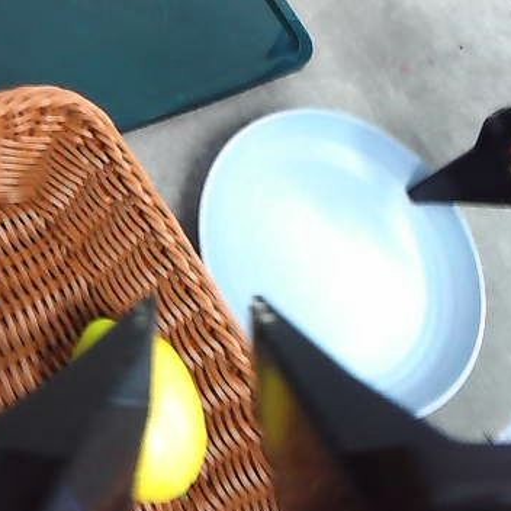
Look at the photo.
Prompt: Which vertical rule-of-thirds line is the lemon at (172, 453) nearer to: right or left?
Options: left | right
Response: left

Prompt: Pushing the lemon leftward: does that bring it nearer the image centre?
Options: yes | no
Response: no

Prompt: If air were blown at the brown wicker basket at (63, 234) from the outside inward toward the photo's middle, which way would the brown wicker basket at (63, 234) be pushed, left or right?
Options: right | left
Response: right

